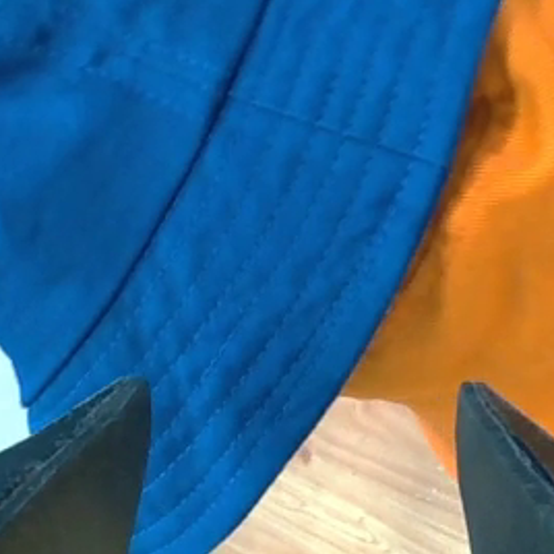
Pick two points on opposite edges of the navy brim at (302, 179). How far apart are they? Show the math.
Real size ≈ 4.8 cm
Edges: (210, 137), (422, 234)
Size in the image = sqrt((422 - 210)^2 + (234 - 137)^2) = 233 px
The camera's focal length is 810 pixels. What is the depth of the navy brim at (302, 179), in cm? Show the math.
Distance from the camera = focal length * real size / size in the image = 810 * 4.8 / 233 = 16.7 cm
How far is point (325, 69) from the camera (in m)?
0.157
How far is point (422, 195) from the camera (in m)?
0.150
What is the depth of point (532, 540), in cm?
9.3
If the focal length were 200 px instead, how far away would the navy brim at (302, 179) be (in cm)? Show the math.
Distance from the camera = focal length * real size / size in the image = 200 * 4.8 / 233 = 4.1 cm
